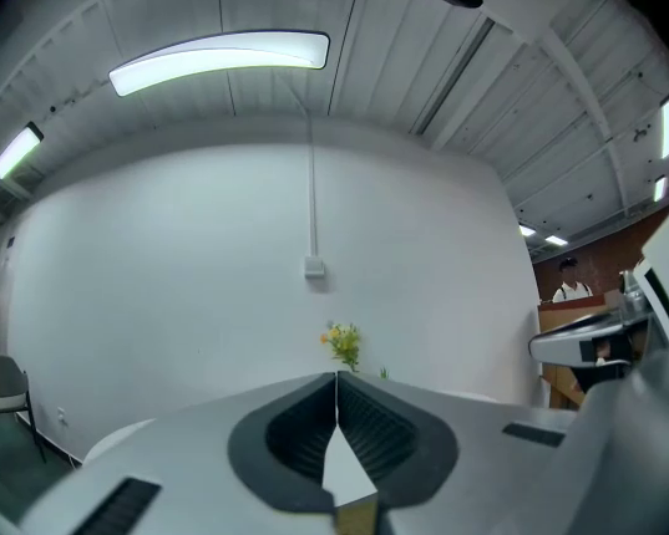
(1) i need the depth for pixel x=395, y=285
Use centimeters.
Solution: 100 centimeters
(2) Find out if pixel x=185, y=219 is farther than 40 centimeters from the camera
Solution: yes
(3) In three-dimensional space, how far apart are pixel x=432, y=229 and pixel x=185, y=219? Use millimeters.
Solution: 1468 millimeters
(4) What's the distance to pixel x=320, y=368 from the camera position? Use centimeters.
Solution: 81 centimeters
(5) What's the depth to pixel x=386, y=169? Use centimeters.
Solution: 119 centimeters
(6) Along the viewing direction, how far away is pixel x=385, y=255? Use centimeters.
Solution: 103 centimeters
